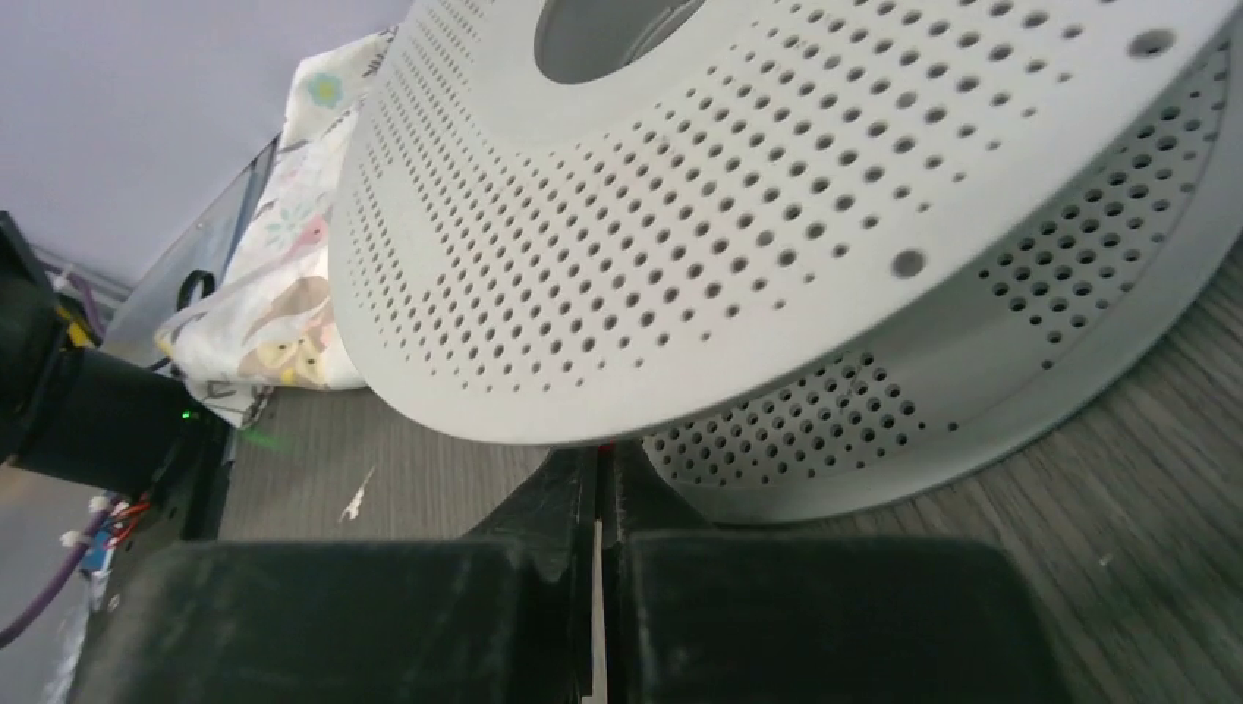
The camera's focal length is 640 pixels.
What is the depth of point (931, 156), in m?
0.07
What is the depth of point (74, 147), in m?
0.51
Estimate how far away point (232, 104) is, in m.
0.51
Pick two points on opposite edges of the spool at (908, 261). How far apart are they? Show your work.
Actual size ≈ 17.5 cm
Edge pixels: (330, 261), (1221, 261)
Apparent size = 1221 - 330 = 891 px
